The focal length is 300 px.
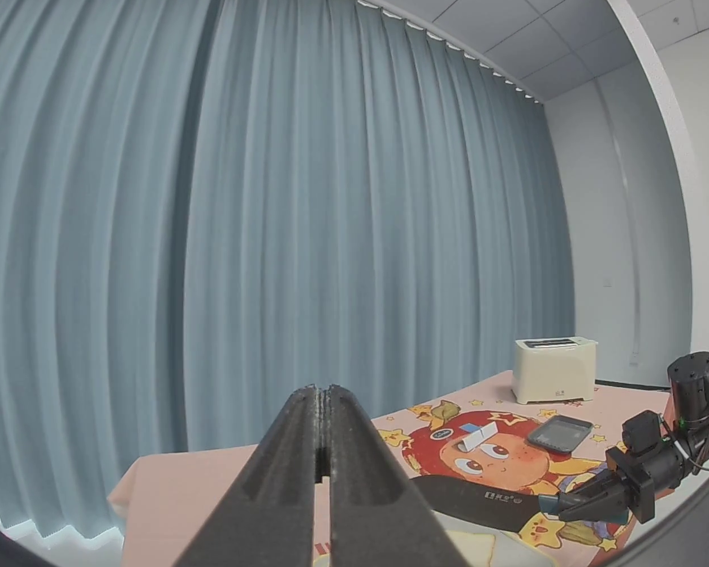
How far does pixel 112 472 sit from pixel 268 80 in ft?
5.68

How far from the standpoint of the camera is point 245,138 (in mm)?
1011

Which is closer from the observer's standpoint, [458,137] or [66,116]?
[66,116]

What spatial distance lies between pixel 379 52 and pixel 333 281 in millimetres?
1371

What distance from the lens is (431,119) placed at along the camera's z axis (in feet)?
5.20

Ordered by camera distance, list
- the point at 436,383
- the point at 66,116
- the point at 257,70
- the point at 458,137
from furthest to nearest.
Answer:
the point at 458,137, the point at 436,383, the point at 257,70, the point at 66,116

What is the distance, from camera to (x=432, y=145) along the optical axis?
1572 millimetres

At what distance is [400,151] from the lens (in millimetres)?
1435

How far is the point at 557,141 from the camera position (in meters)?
2.56

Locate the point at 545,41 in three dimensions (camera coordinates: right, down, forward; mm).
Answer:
(1638, -1846, 1679)

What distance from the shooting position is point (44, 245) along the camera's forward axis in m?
0.66

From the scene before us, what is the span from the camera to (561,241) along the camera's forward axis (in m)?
2.48

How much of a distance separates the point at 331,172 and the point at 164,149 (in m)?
0.70

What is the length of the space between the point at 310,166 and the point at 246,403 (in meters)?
1.01

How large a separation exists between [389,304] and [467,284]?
1.830ft

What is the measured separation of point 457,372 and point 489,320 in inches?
15.74

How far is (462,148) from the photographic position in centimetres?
171.9

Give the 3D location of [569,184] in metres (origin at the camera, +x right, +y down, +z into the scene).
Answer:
(2.202, -0.914, 2.539)

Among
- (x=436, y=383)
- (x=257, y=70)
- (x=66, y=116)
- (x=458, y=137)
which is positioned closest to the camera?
(x=66, y=116)

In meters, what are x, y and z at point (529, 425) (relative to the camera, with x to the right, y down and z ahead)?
(0.425, 0.348, 0.641)

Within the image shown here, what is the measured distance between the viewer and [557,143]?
100.82 inches

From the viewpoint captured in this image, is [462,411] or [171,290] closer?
[462,411]

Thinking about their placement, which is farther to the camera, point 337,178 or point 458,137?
point 458,137
